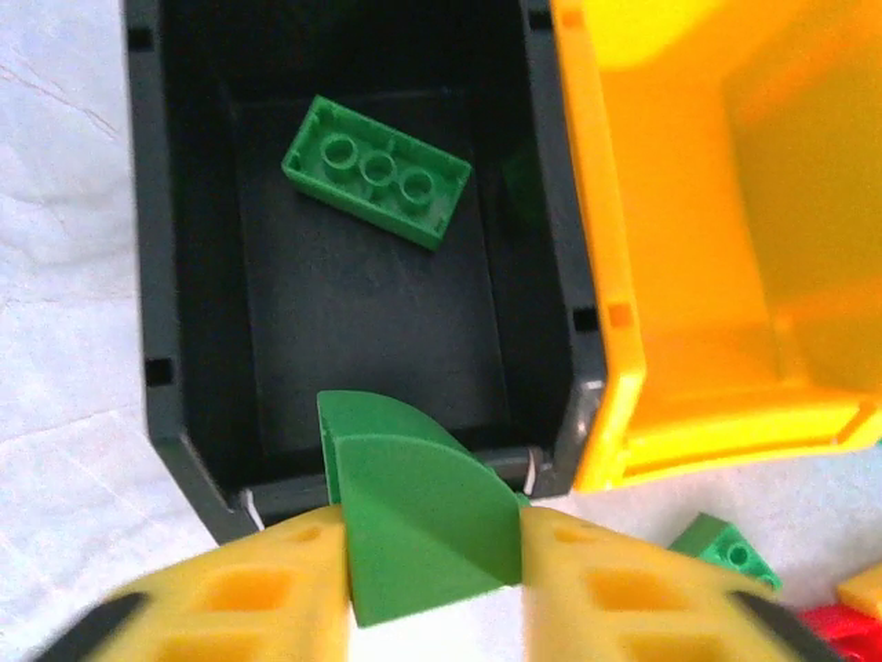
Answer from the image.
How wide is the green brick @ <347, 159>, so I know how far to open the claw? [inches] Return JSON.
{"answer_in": 1.4}
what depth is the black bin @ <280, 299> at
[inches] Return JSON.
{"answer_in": 8.5}
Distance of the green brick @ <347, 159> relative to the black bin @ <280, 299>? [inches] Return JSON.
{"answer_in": 2.4}
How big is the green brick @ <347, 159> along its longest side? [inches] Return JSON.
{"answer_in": 2.6}
